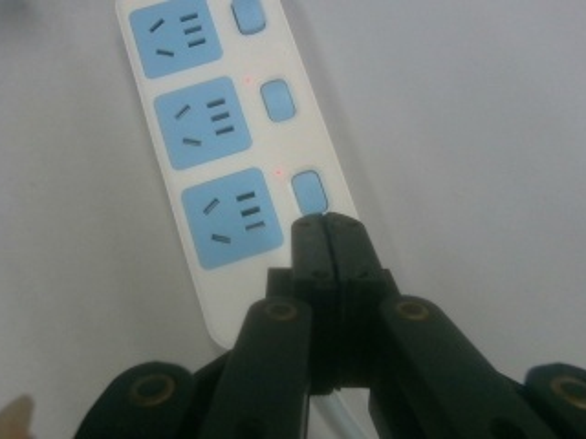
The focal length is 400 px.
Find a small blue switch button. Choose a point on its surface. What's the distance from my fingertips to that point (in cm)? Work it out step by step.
Where the fingertips would meet: at (319, 249), depth ≈ 11.2 cm
Small blue switch button: at (277, 96), depth ≈ 16.7 cm
Forward = object depth - fingertip depth = 16.7 - 11.2 = 5.5 cm
Right of the fingertips ≈ -1.3 cm
Down from the fingertips ≈ -6.1 cm
Total distance = √(forward² + right² + down²) = √(5.5² + (-1.3)² + (-6.1)²) = 8.3 cm
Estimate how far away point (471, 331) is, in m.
0.182
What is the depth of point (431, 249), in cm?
18.7
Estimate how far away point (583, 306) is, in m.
0.185
